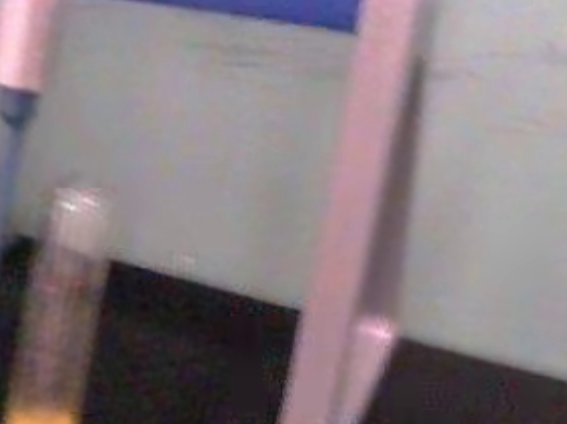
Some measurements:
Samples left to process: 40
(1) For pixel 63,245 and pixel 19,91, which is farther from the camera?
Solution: pixel 19,91
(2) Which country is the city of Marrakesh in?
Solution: Marrakesh is in Morocco.
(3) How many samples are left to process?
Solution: 40 samples
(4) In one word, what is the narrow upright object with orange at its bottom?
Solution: Tube
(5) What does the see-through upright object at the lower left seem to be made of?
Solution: Clear plastic or glass
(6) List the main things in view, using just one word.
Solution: Tubes
